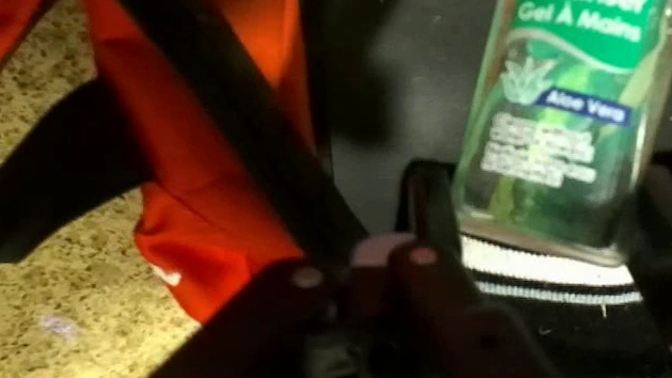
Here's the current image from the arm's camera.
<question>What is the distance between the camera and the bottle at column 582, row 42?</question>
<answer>6 in</answer>
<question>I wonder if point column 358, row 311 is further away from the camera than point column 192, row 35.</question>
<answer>No</answer>
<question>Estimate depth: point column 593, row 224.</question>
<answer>6 in</answer>
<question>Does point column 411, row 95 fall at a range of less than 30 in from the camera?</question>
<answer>Yes</answer>
